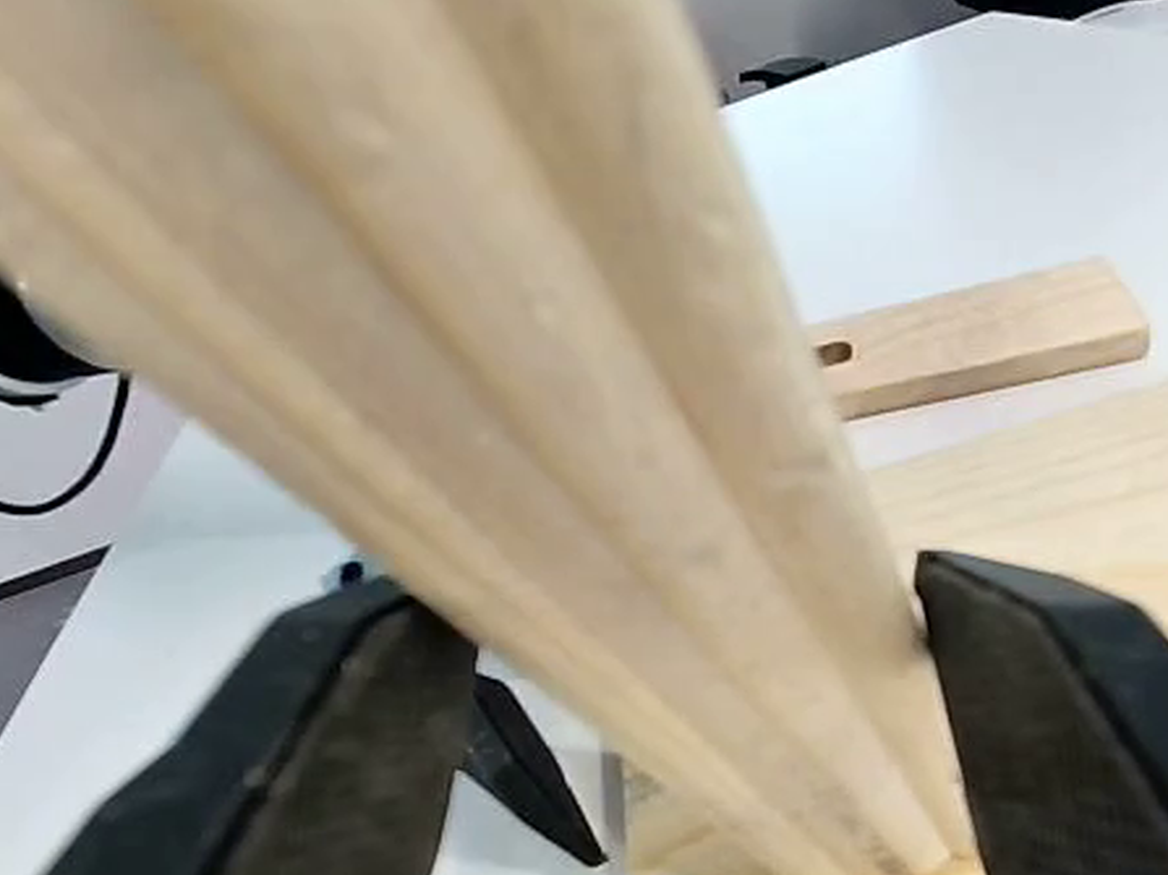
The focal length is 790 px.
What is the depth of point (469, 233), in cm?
5.8
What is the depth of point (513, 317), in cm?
6.1
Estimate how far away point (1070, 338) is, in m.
0.254
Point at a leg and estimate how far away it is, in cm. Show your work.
Position in the image: (479, 278)
Opposite edges: (299, 496), (679, 3)
Span in the image = √((679 - 299)² + (496 - 3)²) = 622 px
Physical span ≈ 4.7 cm
Distance from the camera = focal length × physical span / span in the image = 790 × 4.7 / 622 = 6.0 cm
